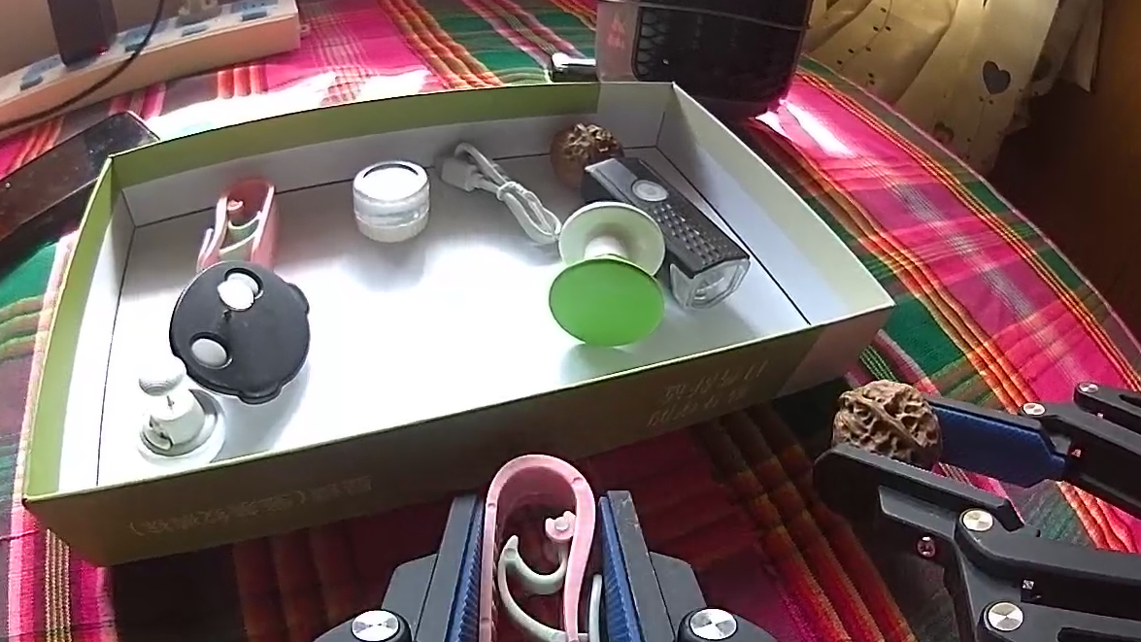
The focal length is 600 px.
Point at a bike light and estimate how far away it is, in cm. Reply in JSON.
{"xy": [673, 229], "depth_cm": 19.2}
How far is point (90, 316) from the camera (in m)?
0.145
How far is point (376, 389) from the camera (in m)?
0.164
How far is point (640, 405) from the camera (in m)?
0.145
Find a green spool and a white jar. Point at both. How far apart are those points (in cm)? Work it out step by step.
Green spool: pixel (605, 291), depth ≈ 16.7 cm
White jar: pixel (391, 196), depth ≈ 19.4 cm
Difference across the image ≈ 7.8 cm
Depth difference = 19.4 - 16.7 = 2.7 cm
Total distance = √(difference across the image² + depth difference²) = √(7.8² + 2.7²) = 8.3 cm
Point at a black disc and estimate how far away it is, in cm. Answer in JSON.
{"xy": [239, 330], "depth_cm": 15.0}
